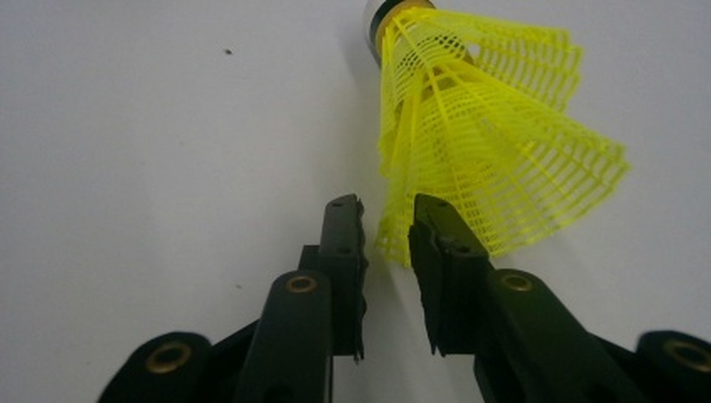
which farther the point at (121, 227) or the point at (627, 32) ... point at (627, 32)
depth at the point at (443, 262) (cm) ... 7
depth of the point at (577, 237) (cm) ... 13
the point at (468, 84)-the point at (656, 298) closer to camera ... point at (468, 84)
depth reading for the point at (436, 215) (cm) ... 9
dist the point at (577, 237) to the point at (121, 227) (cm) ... 16
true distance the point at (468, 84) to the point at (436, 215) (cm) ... 4
